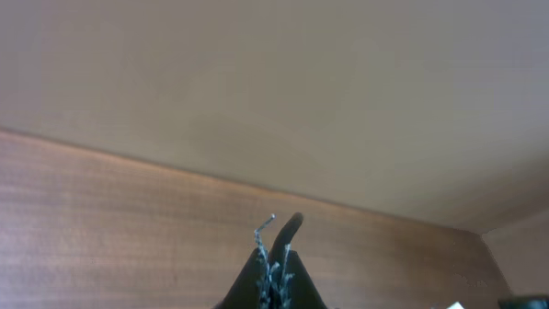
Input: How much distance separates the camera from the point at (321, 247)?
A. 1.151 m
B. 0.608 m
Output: B.
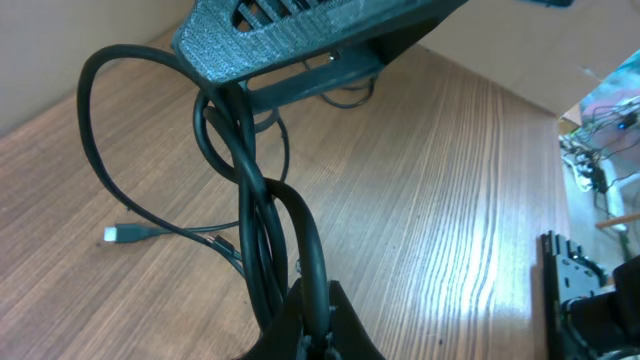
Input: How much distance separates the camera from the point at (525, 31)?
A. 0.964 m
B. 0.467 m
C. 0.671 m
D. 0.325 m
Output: C.
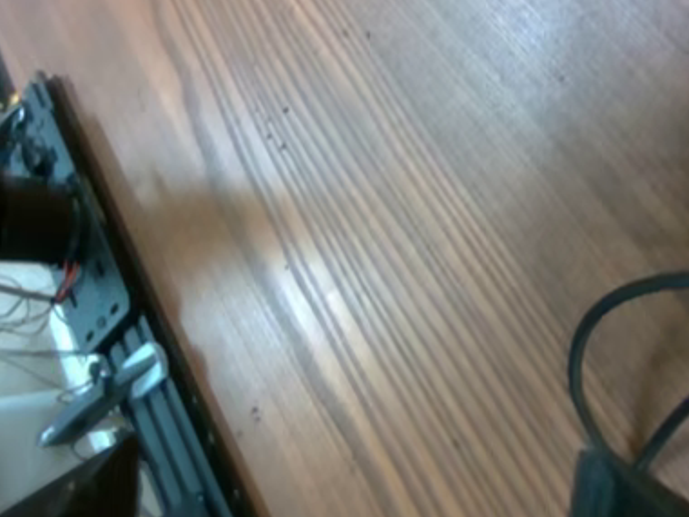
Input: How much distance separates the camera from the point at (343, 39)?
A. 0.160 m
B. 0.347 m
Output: B.
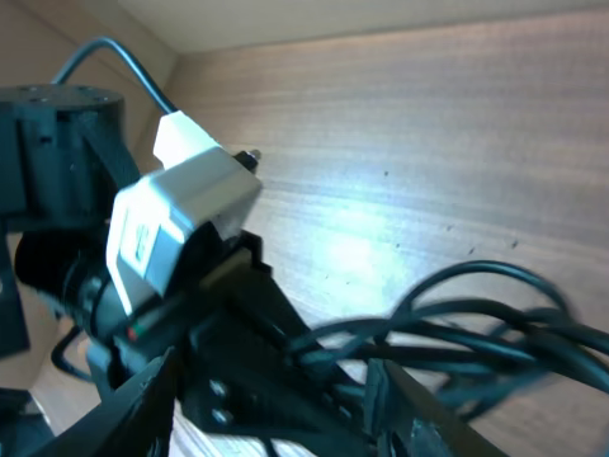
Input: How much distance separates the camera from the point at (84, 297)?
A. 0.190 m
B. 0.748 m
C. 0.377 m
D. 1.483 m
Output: A.
